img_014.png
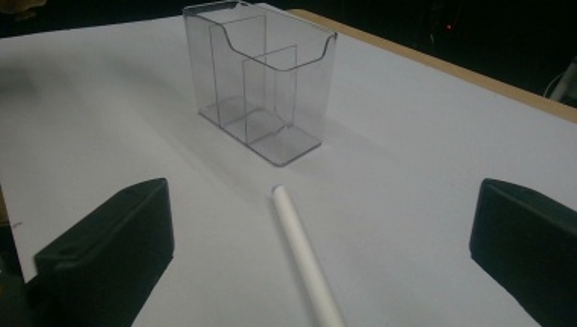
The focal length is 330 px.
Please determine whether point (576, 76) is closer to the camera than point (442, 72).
no

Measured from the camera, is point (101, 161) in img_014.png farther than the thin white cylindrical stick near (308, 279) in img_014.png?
yes

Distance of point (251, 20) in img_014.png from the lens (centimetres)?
about 29.3 cm

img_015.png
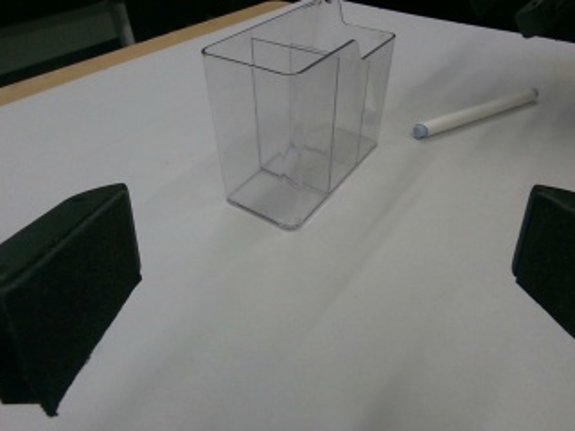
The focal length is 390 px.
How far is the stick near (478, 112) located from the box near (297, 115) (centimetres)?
about 22.2 cm

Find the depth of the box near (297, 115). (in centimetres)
about 20.0 cm

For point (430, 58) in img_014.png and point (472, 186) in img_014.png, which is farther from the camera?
point (430, 58) in img_014.png

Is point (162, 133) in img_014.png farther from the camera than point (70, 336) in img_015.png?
yes

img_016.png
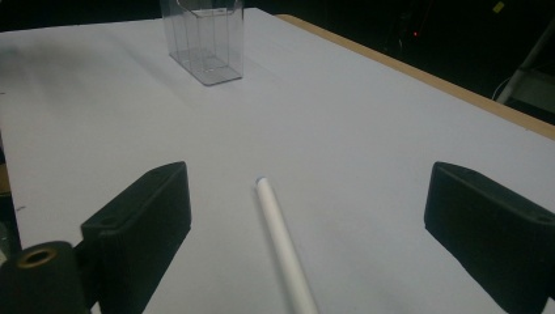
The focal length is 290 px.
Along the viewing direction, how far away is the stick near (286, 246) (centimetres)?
about 19.5 cm

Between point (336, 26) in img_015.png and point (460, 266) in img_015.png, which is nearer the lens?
point (460, 266) in img_015.png

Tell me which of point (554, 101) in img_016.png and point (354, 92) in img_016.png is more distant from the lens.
point (554, 101) in img_016.png

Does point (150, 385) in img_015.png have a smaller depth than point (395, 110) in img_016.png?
yes

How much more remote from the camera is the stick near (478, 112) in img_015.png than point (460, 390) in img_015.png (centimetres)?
about 17.0 cm

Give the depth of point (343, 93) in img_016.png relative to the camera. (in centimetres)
about 39.6 cm

